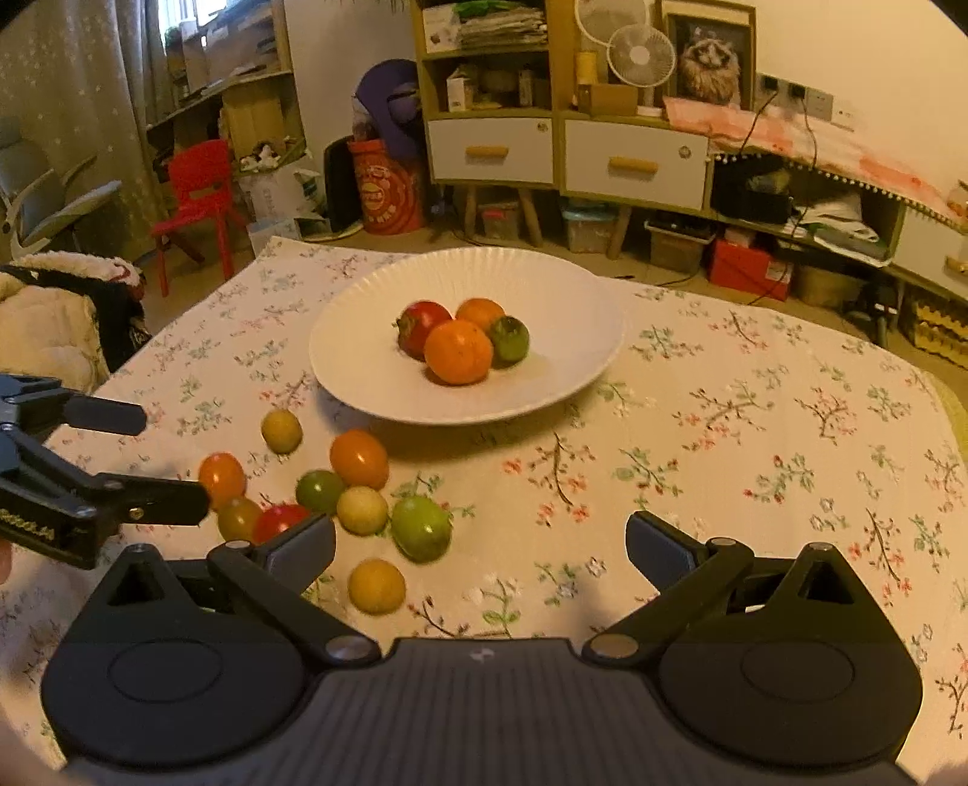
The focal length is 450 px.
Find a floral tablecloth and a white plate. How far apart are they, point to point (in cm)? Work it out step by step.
Floral tablecloth: at (725, 454), depth ≈ 23.7 cm
White plate: at (362, 368), depth ≈ 28.7 cm
Gap across the image ≈ 22.8 cm
Depth gap = 28.7 - 23.7 = 5.0 cm
Distance = √(gap across the image² + depth gap²) = √(22.8² + 5.0²) = 23.3 cm
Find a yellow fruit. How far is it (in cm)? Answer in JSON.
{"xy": [376, 585], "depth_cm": 18.1}
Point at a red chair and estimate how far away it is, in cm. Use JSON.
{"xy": [201, 192], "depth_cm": 136.8}
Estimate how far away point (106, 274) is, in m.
0.48
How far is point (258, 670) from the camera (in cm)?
4.6
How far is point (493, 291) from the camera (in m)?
0.35
